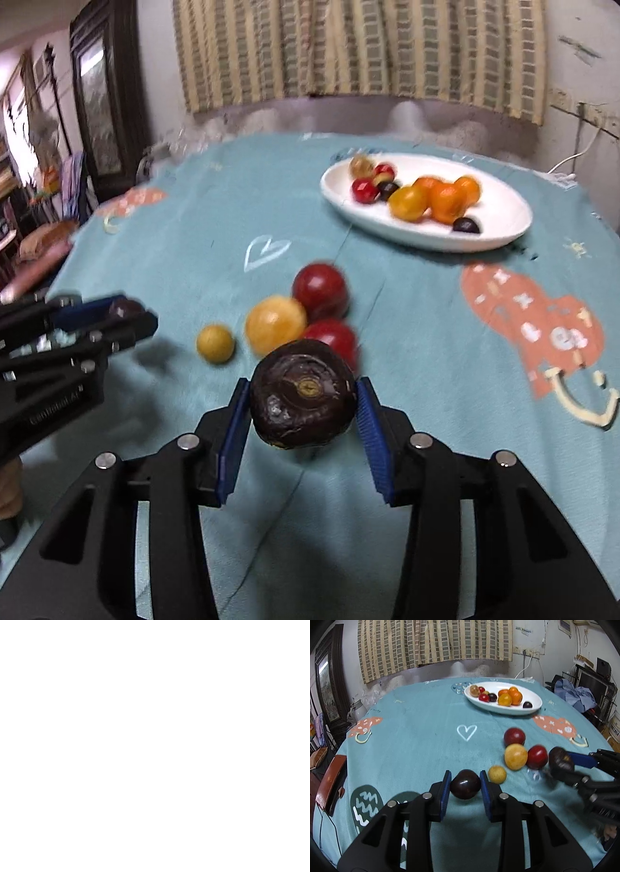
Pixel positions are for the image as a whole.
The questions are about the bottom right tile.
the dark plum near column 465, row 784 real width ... 0.03 meters.
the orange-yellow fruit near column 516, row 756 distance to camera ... 0.16 meters.
